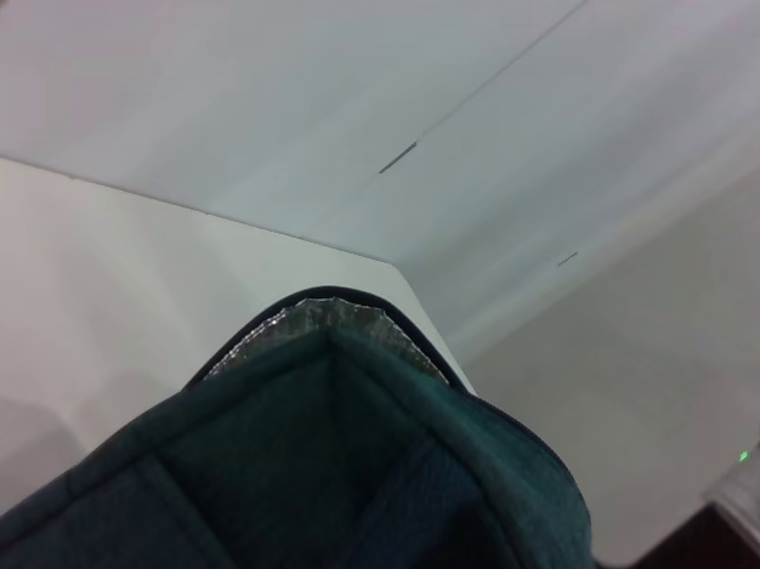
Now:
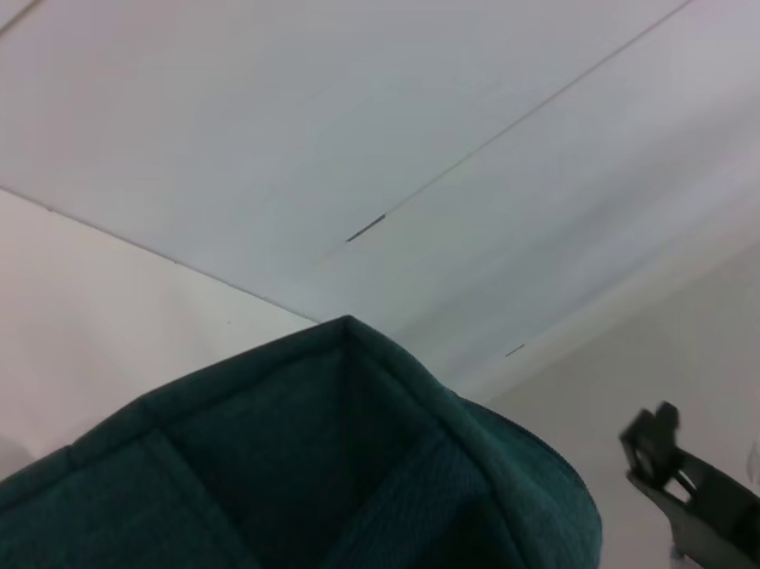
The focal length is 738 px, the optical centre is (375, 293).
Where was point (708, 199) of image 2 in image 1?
out of view
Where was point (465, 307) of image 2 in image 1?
[508, 224]
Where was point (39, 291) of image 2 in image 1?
[64, 263]
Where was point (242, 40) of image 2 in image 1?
out of view
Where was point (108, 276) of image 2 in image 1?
[134, 236]
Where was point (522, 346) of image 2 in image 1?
[572, 255]
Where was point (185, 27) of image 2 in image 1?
out of view
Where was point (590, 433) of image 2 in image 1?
[647, 336]
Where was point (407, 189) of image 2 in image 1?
[434, 116]
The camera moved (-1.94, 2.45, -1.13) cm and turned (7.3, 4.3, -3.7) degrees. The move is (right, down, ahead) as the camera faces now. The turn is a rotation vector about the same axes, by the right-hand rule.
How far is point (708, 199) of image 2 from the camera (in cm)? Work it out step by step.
Same point in image 1: out of view, so can't triangulate
Depth: about 109.1 cm
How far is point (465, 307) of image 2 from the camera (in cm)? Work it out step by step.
Same point in image 1: (508, 224)
Lens distortion: small
Without the rotation = (508, 224) rotated by (-7.3, -4.3, 3.7) degrees = (452, 325)
Parallax in y = 325 - 307 = 18 px
Pixels from centre = 325 - 293 = 32 px
Depth = (focal length * move down - pixels from centre * move ahead) / parallax = (738 * 2.45 - 32 * (-1.13)) / 18 = (1808.1 - (-36.16)) / 18 = 1844.26 / 18 = 102.5 cm
